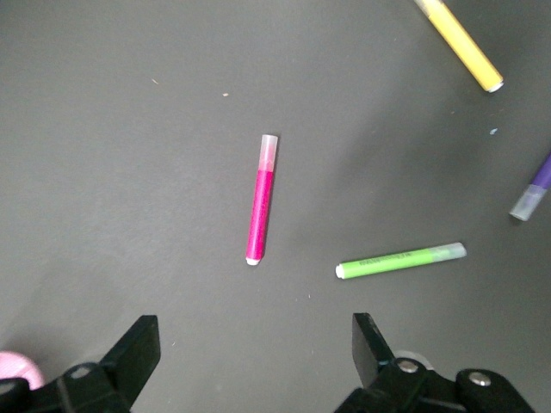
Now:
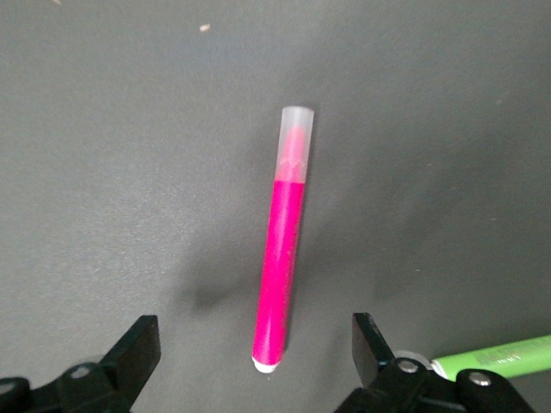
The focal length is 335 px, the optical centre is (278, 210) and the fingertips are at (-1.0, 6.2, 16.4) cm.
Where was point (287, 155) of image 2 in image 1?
[264, 157]
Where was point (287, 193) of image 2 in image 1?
[264, 176]
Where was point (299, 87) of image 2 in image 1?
[271, 124]
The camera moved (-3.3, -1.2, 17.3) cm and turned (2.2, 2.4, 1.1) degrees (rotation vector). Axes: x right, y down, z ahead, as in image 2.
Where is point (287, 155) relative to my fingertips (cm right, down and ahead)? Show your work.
Match in image 1: (264, 157)
Lens distortion: small
Corrected for the turn = (264, 157) rotated by (-2.2, -2.4, -1.1) degrees = (249, 170)
Disparity in x = 249 - 287 = -38 px
Pixels from centre = 249 - 278 = -29 px
Depth = (focal length × move right - pixels from centre × move ahead) / disparity = (335 × (-3.3) - (-29) × 17.3) / (-38) = (-1105.5 - (-501.7)) / (-38) = -603.8 / (-38) = 15.9 cm
Right of the camera = (x - centre x) × depth / focal length = (287 - 278) × 15.9 / 335 = 0.4 cm
Down from the camera = (y - centre y) × depth / focal length = (155 - 210) × 15.9 / 335 = -2.6 cm
From the fingertips = (right, down, depth) - fingertips = (0.4, -2.6, 15.9) - (-1.0, 6.2, 16.4) = (1.4, -8.8, -0.5) cm
Would closing now pinch that exact spot? no
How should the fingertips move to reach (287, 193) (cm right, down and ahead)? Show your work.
Match in image 1: (264, 176)
Lens distortion: small
Corrected for the turn = (264, 176) rotated by (-2.2, -2.4, -1.1) degrees = (249, 189)
Disparity in x = 249 - 287 = -38 px
Pixels from centre = 249 - 278 = -29 px
Depth = (focal length × move right - pixels from centre × move ahead) / disparity = (335 × (-3.3) - (-29) × 17.3) / (-38) = (-1105.5 - (-501.7)) / (-38) = -603.8 / (-38) = 15.9 cm
Right of the camera = (x - centre x) × depth / focal length = (287 - 278) × 15.9 / 335 = 0.4 cm
Down from the camera = (y - centre y) × depth / focal length = (193 - 210) × 15.9 / 335 = -0.8 cm
From the fingertips = (right, down, depth) - fingertips = (0.4, -0.8, 15.9) - (-1.0, 6.2, 16.4) = (1.4, -7.0, -0.5) cm
Would closing now pinch that exact spot? no
